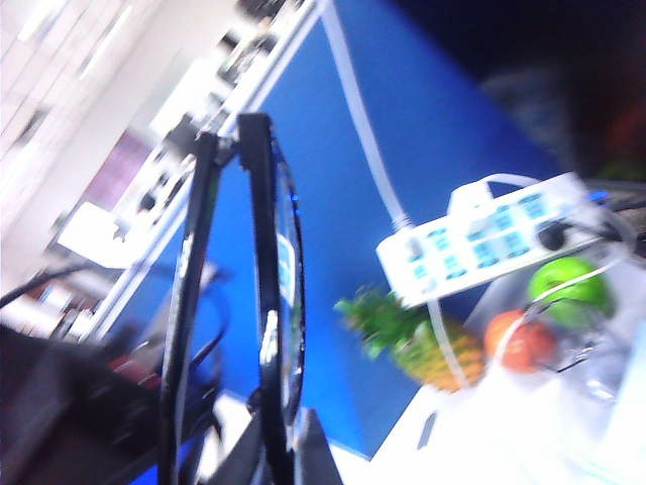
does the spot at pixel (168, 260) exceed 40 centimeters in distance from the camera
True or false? true
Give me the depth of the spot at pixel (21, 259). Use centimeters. roughly 471.9 centimeters
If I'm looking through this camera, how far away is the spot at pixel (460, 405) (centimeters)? roughly 64.6 centimeters
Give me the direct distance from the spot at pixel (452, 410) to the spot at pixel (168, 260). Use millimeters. roughly 440 millimeters
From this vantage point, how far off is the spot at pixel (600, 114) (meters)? roughly 0.317 meters
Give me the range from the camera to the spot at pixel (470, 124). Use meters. roughly 0.654 meters
